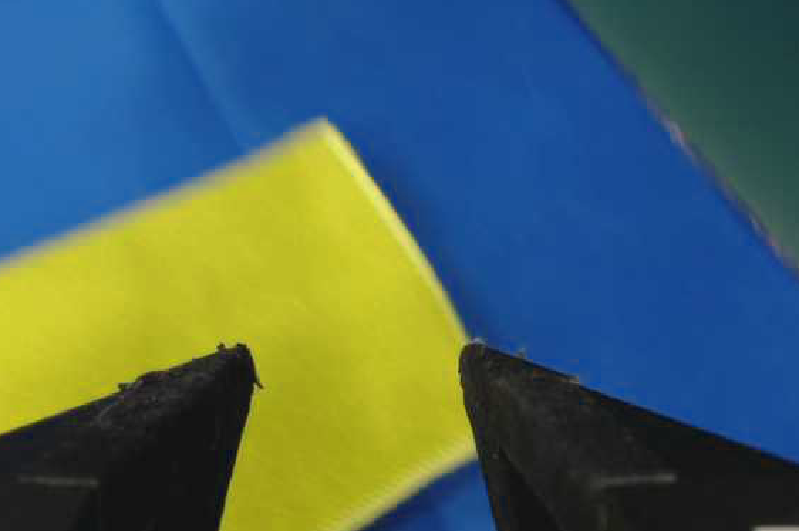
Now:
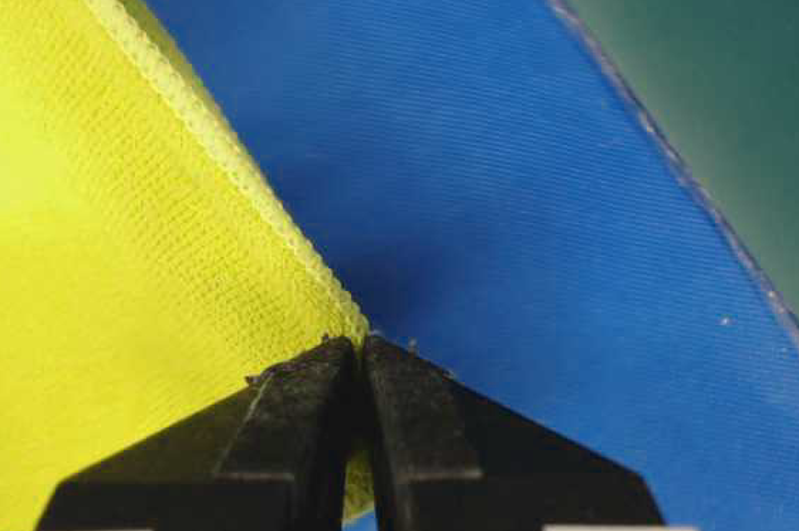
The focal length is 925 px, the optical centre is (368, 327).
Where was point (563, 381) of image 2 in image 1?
[715, 406]
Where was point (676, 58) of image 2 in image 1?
[794, 204]
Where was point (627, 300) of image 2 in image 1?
[763, 357]
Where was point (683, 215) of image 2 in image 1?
out of view
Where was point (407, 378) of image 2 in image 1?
on the gripper
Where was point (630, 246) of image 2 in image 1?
[764, 321]
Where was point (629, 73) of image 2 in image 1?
[759, 211]
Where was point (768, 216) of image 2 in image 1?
out of view
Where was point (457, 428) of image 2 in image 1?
on the gripper
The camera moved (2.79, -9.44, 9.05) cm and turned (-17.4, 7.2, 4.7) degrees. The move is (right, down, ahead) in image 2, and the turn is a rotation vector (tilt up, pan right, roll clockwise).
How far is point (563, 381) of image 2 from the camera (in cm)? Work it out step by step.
Same point in image 1: (715, 406)
Lens distortion: small
Corrected for the turn = (715, 406) rotated by (17.4, -7.2, -4.7) degrees = (587, 100)
Disparity in y = 100 − 381 = -281 px
Pixels from centre = 100 − 327 = -227 px
Depth = (focal length × move down − pixels from centre × move ahead) ÷ disparity = (925 × (-9.44) − (-227) × 9.05) ÷ (-281) = (-8732 − (-2054.35)) ÷ (-281) = -6677.65 ÷ (-281) = 23.8 cm
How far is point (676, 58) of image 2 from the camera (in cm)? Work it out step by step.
Same point in image 1: (794, 204)
Lens distortion: small
Corrected for the turn = (794, 204) rotated by (17.4, -7.2, -4.7) degrees = (669, -122)
Disparity in y = -122 − 58 = -180 px
Pixels from centre = -122 − 327 = -449 px
Depth = (focal length × move down − pixels from centre × move ahead) ÷ disparity = (925 × (-9.44) − (-449) × 9.05) ÷ (-180) = (-8732 − (-4063.45)) ÷ (-180) = -4668.55 ÷ (-180) = 25.9 cm
